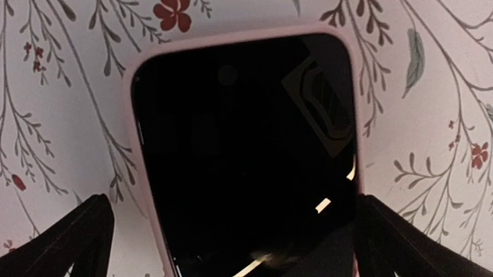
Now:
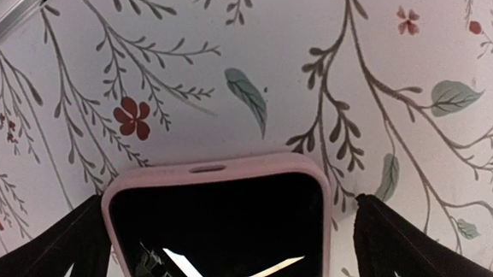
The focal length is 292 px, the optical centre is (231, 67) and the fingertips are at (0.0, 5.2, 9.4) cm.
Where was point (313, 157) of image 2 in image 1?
[346, 31]
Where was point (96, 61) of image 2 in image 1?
out of view
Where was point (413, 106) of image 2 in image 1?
out of view
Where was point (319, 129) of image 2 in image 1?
[346, 4]
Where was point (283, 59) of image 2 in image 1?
out of view
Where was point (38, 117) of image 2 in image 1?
[71, 34]
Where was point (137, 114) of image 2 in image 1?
[177, 6]
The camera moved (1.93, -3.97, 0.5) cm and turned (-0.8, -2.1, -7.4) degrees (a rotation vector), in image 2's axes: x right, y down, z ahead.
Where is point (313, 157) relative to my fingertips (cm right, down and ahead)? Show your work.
Match in image 1: (346, 31)
Lens distortion: small
With the camera's turn undone = (346, 31) rotated by (0.8, 2.1, 7.4) degrees = (363, 42)
Disparity in y = 42 − 157 = -115 px
Pixels from centre = 42 − 67 = -25 px
Depth = (focal length × move down − pixels from centre × move ahead) ÷ disparity = (292 × (-3.97) − (-25) × 0.5) ÷ (-115) = (-1159.24 − (-12.5)) ÷ (-115) = -1146.74 ÷ (-115) = 10.0 cm
Right of the camera ≈ 3.0 cm
Down from the camera ≈ 3.3 cm
Offset = (right, down, depth) − fingertips = (3.0, 3.3, 10.0) − (0.0, 5.2, 9.4) = (3.0, -1.9, 0.6) cm
Is that point where the fingertips would close? maybe
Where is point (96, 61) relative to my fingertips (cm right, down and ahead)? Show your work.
Match in image 1: out of view, so can't triangulate
Estimated depth ≈ 9.1 cm
Right of the camera ≈ -4.5 cm
Down from the camera ≈ -0.2 cm
Offset = (right, down, depth) − fingertips = (-4.5, -0.2, 9.1) − (0.0, 5.2, 9.4) = (-4.5, -5.4, -0.3) cm
Is that point where the fingertips would close? no
